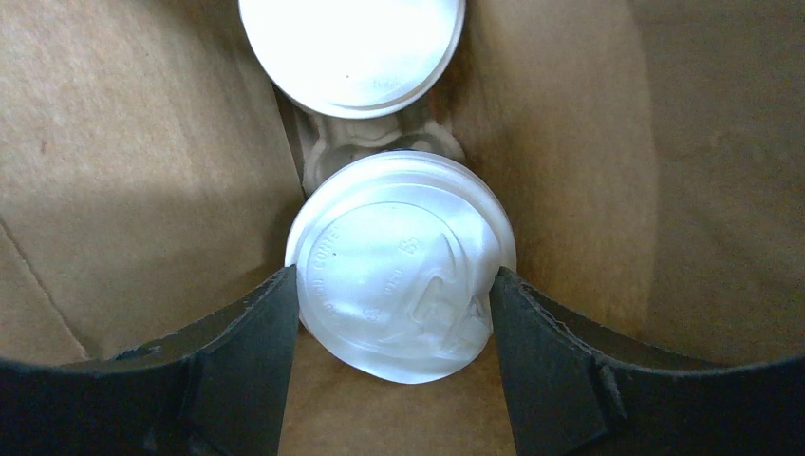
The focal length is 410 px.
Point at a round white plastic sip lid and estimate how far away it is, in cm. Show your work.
Location: (401, 237)
Opposite edges: (293, 223), (487, 295)
Span in pixels = √((487 - 293)² + (295 - 223)²) = 207 px
Real span ≈ 7.2 cm
Depth = focal length × real span / span in pixels = 410 × 7.2 / 207 = 14.3 cm
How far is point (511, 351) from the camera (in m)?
0.119
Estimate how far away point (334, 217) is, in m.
0.136
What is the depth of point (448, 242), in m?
0.138
